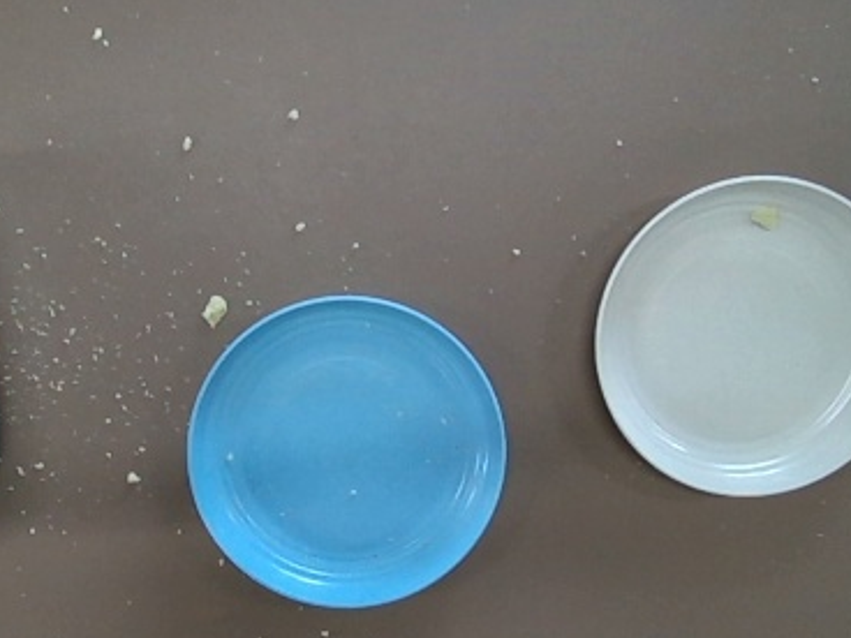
What's the camera's distance to the blue plate seen at (345, 426)?
Answer: about 57.1 centimeters
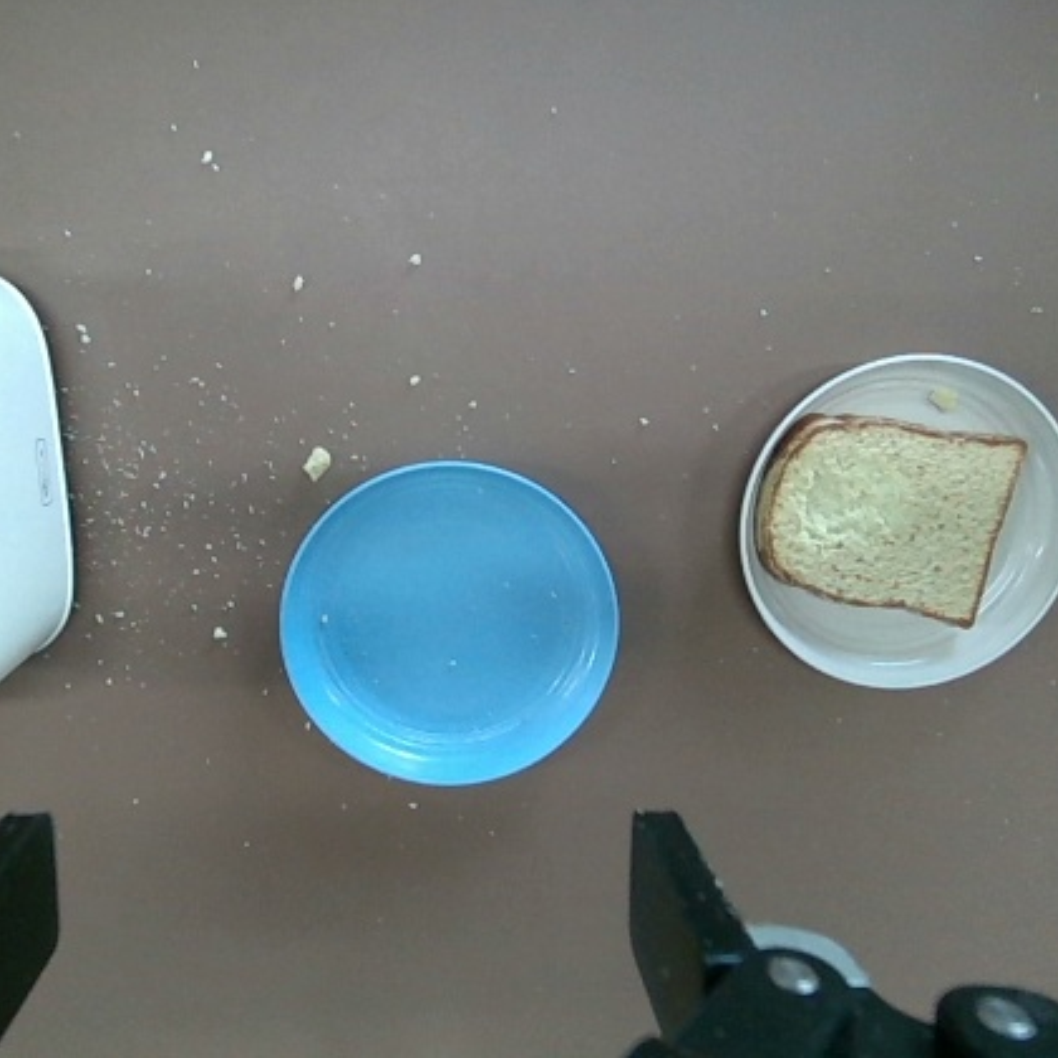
What's the camera's distance to the blue plate seen at (447, 593)?
Answer: about 58.4 centimeters
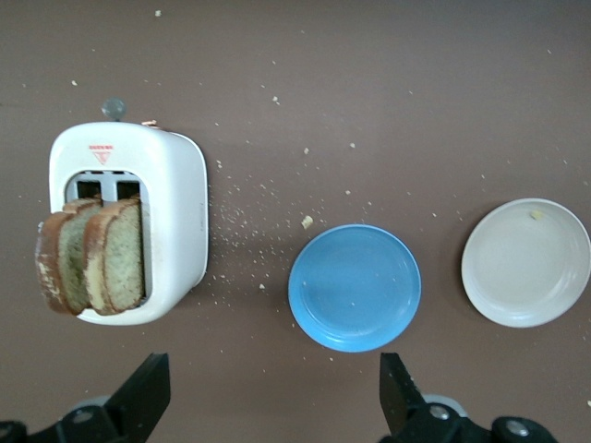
What's the camera's distance to the blue plate seen at (355, 277)?
Answer: about 54.7 centimeters
